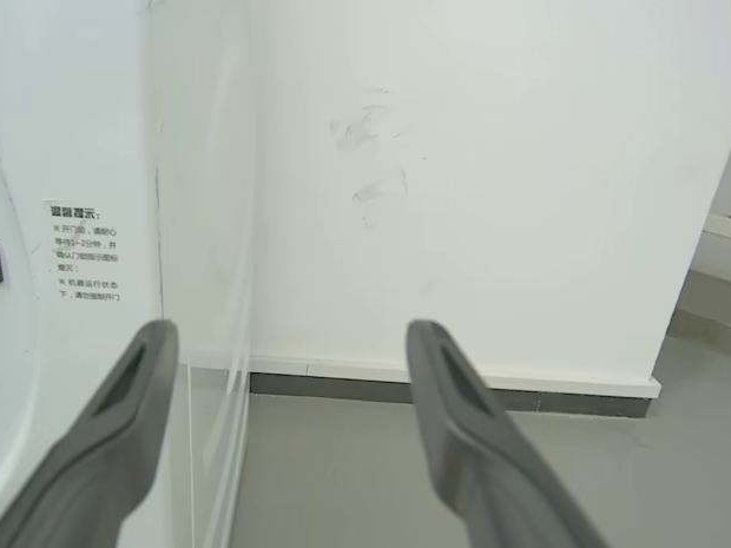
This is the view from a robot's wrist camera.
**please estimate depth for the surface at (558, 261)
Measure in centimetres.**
~93.0 cm

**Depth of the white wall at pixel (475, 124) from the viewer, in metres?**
~0.848 m

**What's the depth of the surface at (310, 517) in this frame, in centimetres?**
~75.3 cm

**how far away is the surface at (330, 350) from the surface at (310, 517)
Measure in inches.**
~11.7 in

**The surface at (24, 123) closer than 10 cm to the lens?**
Nope

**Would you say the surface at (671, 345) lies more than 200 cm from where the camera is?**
Nope

